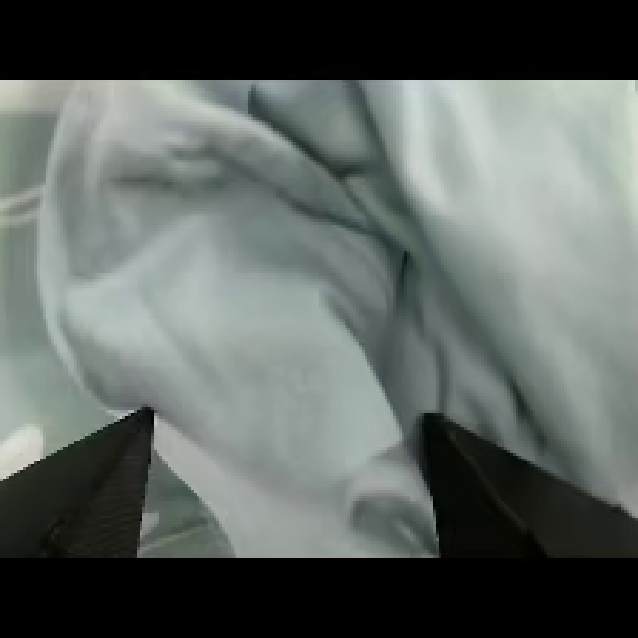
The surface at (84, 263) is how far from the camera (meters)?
~0.152 meters
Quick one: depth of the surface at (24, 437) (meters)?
~0.177 meters
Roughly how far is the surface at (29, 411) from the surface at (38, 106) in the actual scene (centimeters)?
~7.6 centimeters
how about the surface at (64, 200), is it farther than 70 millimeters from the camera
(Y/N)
Y
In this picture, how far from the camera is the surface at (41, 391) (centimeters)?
~17.4 centimeters
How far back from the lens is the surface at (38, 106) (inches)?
~5.7 inches
